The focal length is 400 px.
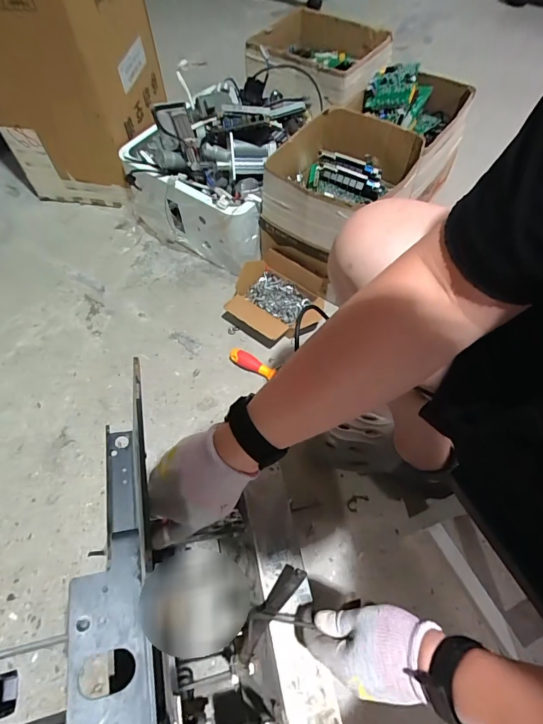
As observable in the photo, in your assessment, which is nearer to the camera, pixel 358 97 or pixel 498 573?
pixel 498 573

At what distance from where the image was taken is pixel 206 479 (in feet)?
1.174

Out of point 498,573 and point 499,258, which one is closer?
point 499,258

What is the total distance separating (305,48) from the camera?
1.057m

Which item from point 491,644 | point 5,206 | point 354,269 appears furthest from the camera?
point 5,206

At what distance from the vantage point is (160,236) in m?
1.045

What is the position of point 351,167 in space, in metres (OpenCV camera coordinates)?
(0.171, -0.415, 0.852)

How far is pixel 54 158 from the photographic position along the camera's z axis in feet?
3.166

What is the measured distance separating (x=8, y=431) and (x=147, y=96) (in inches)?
33.84

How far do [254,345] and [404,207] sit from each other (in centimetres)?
55.6

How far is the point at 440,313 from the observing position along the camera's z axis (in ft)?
1.087

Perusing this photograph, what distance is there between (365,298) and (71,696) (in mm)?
363

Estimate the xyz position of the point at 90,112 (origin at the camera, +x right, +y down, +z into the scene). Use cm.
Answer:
(-39.3, -54.1, 86.6)

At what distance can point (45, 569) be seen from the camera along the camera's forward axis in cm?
70.8

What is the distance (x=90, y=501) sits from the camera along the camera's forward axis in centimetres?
76.4

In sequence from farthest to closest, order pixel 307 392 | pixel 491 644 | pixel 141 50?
pixel 141 50 > pixel 491 644 > pixel 307 392

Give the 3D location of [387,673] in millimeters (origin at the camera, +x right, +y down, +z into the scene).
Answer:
(103, 275, 354)

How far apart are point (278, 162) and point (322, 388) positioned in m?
0.671

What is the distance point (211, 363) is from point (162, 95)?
74.2 cm

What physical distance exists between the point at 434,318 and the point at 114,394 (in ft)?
2.353

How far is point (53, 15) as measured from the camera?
2.311 ft

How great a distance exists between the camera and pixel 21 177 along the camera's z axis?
1.146m
